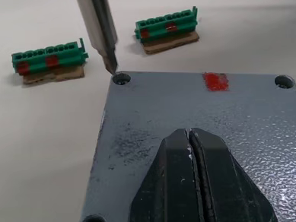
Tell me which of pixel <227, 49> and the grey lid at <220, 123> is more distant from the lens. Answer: pixel <227, 49>
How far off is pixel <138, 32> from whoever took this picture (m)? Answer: around 0.214 metres
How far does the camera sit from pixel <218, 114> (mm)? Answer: around 117 millimetres
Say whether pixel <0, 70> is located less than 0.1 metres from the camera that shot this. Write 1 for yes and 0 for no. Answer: 0
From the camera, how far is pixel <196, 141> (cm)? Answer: around 9.4 centimetres
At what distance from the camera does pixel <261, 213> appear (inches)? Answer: around 2.5 inches
